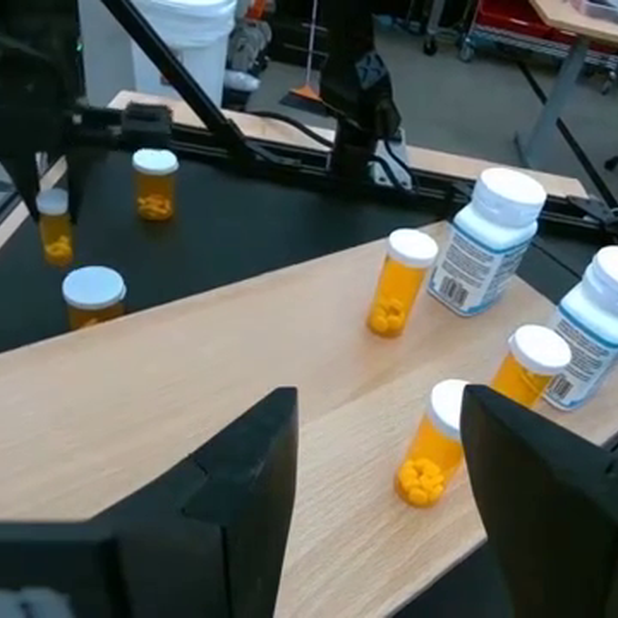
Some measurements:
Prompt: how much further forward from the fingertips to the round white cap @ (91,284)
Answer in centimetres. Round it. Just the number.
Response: 31

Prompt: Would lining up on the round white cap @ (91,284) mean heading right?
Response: no

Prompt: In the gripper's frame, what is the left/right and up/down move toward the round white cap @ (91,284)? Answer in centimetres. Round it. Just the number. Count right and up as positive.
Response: -19, -8

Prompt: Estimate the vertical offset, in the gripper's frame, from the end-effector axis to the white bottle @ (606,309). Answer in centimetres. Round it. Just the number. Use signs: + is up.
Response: -4

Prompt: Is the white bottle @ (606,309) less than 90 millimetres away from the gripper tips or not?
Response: no

